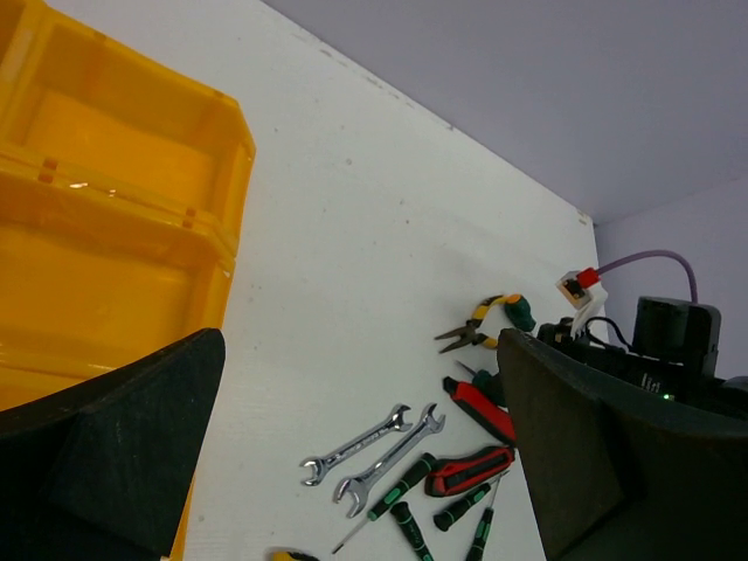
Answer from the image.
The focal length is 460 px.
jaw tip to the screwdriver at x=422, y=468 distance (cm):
39
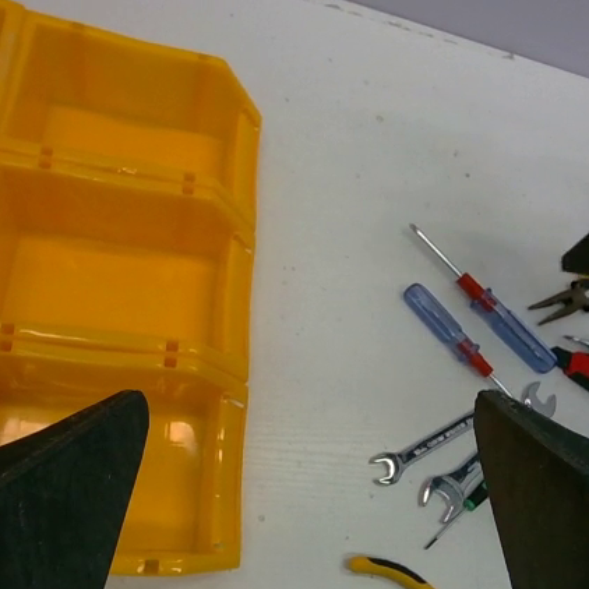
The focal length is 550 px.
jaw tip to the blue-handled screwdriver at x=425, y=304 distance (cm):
34
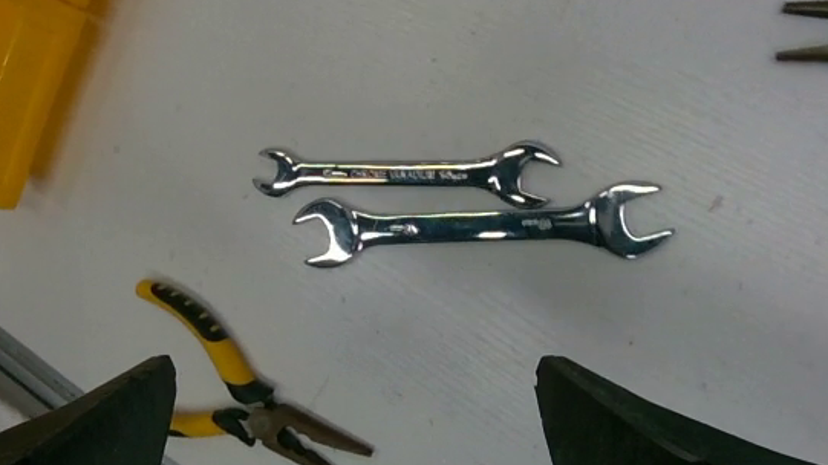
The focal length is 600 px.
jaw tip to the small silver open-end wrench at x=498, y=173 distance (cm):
15
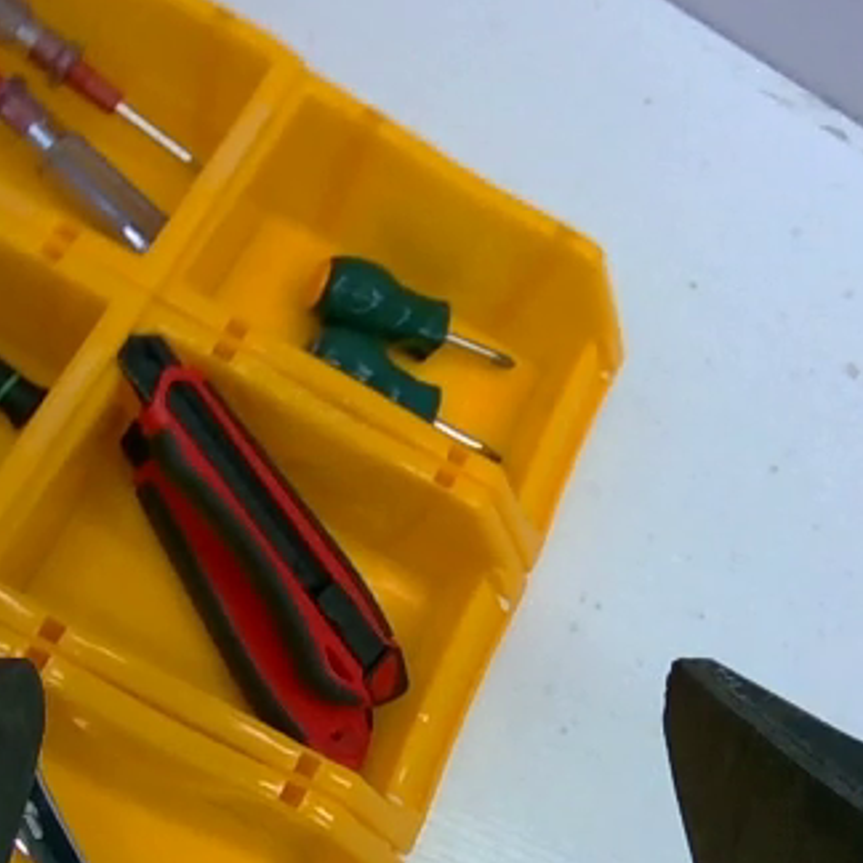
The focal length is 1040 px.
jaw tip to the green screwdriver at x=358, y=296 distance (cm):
30
